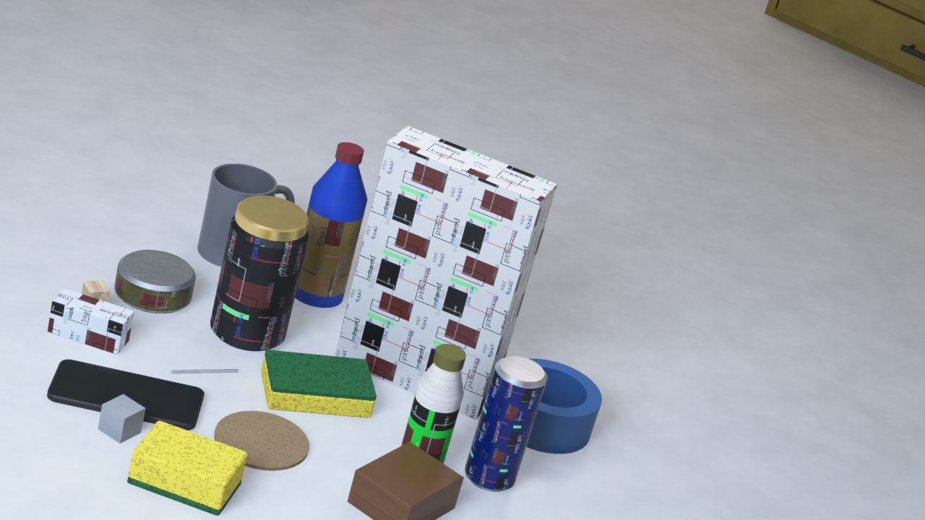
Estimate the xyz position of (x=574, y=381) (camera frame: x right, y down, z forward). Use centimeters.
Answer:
(12.1, 13.2, 192.7)

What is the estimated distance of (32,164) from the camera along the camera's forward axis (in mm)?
2154

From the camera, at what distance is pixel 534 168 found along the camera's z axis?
250.1 cm

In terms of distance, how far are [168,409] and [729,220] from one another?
40.27 inches

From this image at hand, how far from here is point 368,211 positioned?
89.03 inches

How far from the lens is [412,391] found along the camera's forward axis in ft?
6.27

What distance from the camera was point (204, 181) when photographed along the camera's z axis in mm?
2224

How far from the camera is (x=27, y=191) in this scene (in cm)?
209.2

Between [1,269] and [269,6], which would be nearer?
[1,269]

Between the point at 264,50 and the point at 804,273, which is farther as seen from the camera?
the point at 264,50

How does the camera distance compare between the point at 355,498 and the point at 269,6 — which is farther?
the point at 269,6

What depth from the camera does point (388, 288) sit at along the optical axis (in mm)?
1874

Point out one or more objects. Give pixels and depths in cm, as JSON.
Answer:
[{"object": "sponge", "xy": [318, 383], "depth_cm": 182.9}, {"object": "jar", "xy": [259, 273], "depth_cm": 185.4}]

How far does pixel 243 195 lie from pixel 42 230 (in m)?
0.23

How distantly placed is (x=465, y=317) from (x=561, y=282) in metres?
0.39

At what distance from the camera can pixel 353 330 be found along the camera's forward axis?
190.9 centimetres

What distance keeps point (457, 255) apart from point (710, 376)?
42.8 cm

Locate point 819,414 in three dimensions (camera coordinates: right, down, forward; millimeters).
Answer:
(419, 182, 2085)
